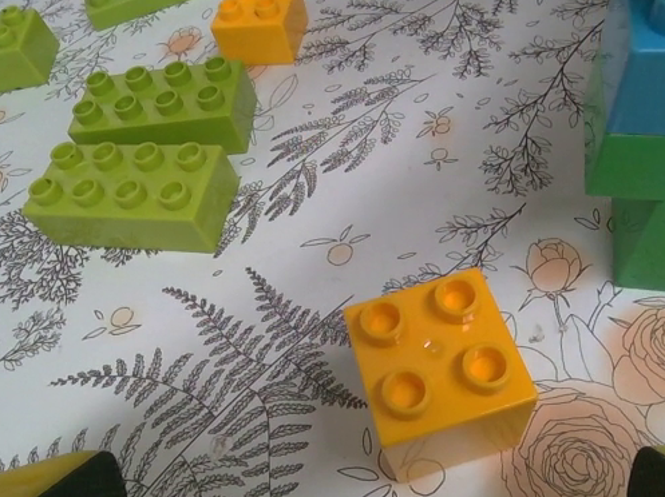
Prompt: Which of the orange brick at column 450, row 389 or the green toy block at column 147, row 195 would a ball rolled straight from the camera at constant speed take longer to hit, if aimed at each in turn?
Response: the green toy block

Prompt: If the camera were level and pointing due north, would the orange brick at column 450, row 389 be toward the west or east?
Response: east

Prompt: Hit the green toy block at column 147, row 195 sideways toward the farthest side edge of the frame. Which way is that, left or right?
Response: right

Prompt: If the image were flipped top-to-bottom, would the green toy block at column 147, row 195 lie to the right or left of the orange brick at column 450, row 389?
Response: left

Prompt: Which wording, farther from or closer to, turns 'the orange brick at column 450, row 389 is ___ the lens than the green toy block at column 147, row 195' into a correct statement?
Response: closer to

